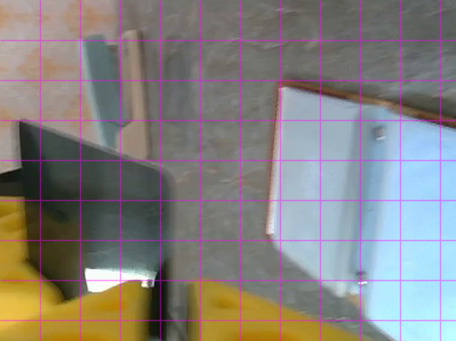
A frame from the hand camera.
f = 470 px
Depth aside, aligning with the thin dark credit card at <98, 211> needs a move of 1.5 centimetres to the left and 1.3 centimetres up.
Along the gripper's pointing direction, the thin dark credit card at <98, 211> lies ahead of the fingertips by 1.2 centimetres.
